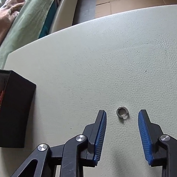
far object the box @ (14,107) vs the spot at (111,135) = The box @ (14,107)
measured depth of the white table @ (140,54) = 15.2 centimetres
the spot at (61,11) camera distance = 63.0 centimetres
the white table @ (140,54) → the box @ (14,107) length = 19.6 centimetres
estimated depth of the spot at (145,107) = 13.0 centimetres
